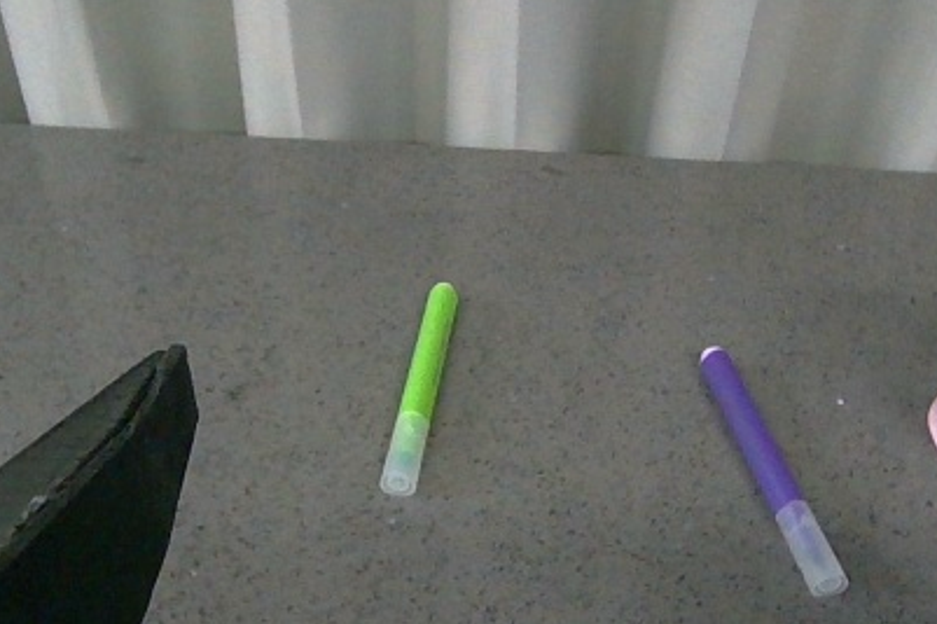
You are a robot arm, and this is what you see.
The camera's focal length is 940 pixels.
Looking at this photo, what's the depth of the green marker at <421, 384>?
44.3 cm

Work out how much the end effector should move sideways and vertically to point at the purple pen at <769, 466>.
right by 12.1 cm, down by 24.0 cm

How much approach distance remains between the fingertips and the purple pen at <769, 466>?
21.7 cm

To get my fingers lined up with the green marker at <421, 384>, which way and how far do I move sideways?
left by 3.4 cm

